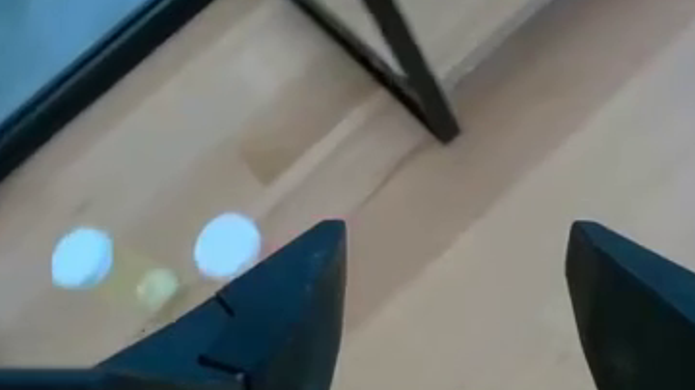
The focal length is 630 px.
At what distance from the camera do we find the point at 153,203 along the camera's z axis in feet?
1.15

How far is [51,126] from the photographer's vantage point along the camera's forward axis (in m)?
0.40

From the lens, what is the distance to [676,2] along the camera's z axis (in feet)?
0.97

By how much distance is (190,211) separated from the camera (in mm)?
342

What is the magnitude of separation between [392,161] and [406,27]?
93 mm

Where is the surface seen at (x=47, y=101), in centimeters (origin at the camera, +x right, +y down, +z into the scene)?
(-18.4, -5.8, 39.6)

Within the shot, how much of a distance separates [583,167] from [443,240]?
0.238ft

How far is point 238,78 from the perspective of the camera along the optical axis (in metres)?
0.38

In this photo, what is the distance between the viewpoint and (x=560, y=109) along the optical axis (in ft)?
0.96

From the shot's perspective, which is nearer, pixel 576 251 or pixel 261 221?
pixel 576 251

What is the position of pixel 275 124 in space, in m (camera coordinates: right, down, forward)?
(-0.040, -0.040, 0.350)

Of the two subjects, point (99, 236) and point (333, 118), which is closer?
point (99, 236)

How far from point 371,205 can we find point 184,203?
0.11m

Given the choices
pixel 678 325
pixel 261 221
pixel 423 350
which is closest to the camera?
pixel 678 325

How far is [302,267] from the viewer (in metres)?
0.09

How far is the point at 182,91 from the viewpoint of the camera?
384 millimetres

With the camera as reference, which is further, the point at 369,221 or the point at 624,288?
the point at 369,221

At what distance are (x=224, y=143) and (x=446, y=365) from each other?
175 millimetres

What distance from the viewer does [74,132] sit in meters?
0.40

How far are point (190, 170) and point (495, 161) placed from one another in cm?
16.8

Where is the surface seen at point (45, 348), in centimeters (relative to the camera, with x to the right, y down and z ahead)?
(-15.1, 7.7, 33.2)

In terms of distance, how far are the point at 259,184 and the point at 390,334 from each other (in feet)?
0.36

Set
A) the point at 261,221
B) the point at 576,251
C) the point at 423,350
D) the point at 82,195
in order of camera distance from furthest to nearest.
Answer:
the point at 82,195 → the point at 261,221 → the point at 423,350 → the point at 576,251
